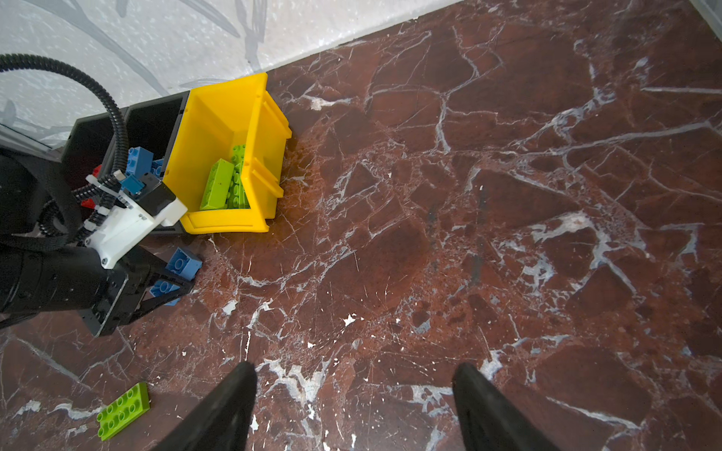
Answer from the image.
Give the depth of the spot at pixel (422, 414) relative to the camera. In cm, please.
23.4
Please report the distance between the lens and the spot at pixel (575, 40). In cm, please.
31.3
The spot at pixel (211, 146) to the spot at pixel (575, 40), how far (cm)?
47.6
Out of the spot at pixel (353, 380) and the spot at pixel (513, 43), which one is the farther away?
spot at pixel (513, 43)
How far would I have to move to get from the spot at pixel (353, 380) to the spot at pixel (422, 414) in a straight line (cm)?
6.9
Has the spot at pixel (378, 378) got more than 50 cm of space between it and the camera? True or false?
false
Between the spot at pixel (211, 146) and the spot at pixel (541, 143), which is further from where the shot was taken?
spot at pixel (211, 146)
